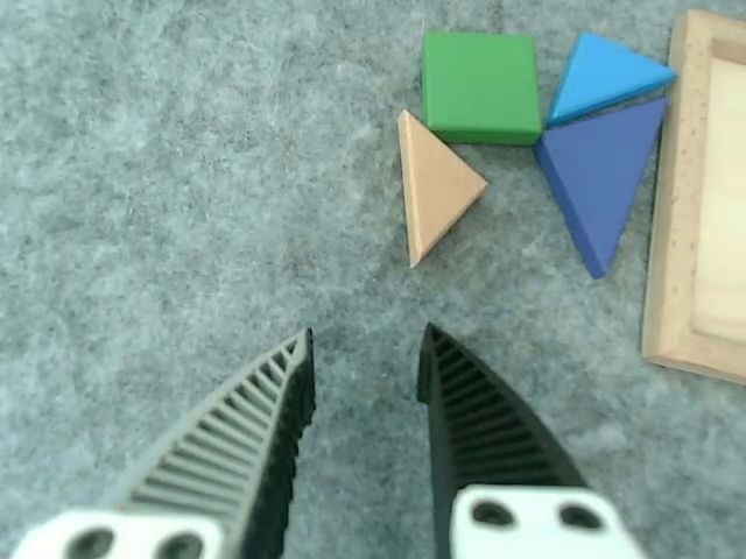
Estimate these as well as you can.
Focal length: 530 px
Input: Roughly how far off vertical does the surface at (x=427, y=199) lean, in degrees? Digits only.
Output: 89
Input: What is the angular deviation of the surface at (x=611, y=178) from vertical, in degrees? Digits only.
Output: 89
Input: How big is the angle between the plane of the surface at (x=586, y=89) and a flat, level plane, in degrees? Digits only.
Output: 1
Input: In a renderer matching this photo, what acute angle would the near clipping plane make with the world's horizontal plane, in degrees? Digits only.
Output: 15
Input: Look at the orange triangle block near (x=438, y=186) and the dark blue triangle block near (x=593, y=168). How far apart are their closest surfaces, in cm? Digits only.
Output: 2.1
